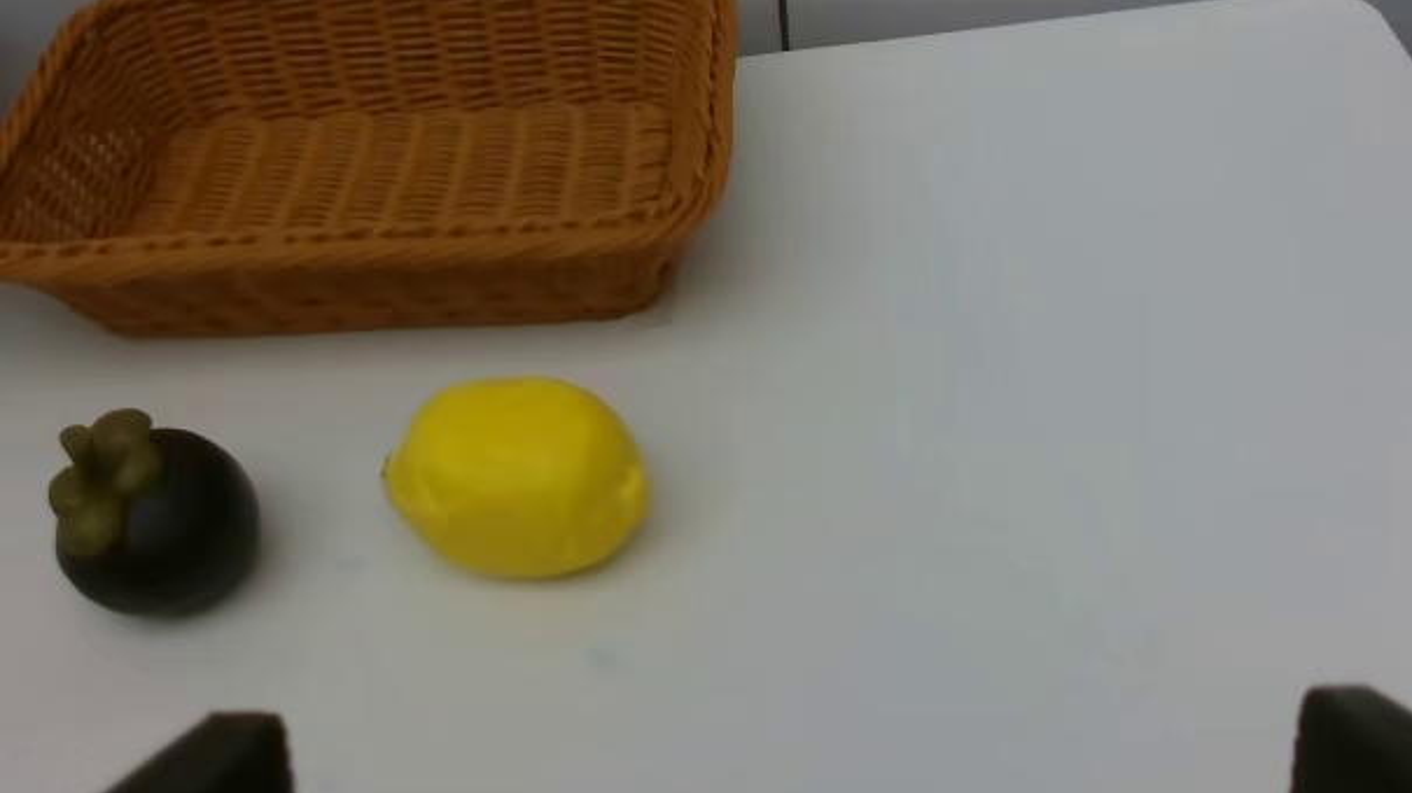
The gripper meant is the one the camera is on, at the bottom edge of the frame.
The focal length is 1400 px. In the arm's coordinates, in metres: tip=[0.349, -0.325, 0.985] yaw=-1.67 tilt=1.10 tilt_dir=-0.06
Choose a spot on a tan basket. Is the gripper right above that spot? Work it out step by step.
Tan basket: pixel (374, 292)
Where the gripper would land: below the picture
Error right in the picture: about -0.158 m
Error up in the picture: about 0.322 m
Picture right, in the arm's axes = (cos(yaw), sin(yaw)) = (cos(-1.67), sin(-1.67)) = (-0.099, -0.995)
Picture up, in the arm's axes = (-sin(yaw), cos(yaw)) = (0.995, -0.099)
Move = error right * picture right + error up * picture up = -0.158 * (-0.099, -0.995) + 0.322 * (0.995, -0.099) = (0.336, 0.125) m
Target = tip + move = (0.349, -0.325) + (0.336, 0.125) = (0.685, -0.200) m
Length of the move = sqrt(0.336^2 + 0.125^2) = 0.358 m
Lined up (within 0.02 m)? 0.358 >= 0.02, so no
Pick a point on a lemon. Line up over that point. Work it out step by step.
Lemon: pixel (516, 479)
Where the gripper would land: below the picture
Error right in the picture: about -0.091 m
Error up in the picture: about 0.214 m
Picture right, in the arm's axes = (cos(yaw), sin(yaw)) = (cos(-1.67), sin(-1.67)) = (-0.099, -0.995)
Picture up, in the arm's axes = (-sin(yaw), cos(yaw)) = (0.995, -0.099)
Move = error right * picture right + error up * picture up = -0.091 * (-0.099, -0.995) + 0.214 * (0.995, -0.099) = (0.222, 0.069) m
Target = tip + move = (0.349, -0.325) + (0.222, 0.069) = (0.571, -0.256) m
Length of the move = sqrt(0.222^2 + 0.069^2) = 0.232 m
Lined up before the move (within 0.02 m)? 0.232 >= 0.02, so no
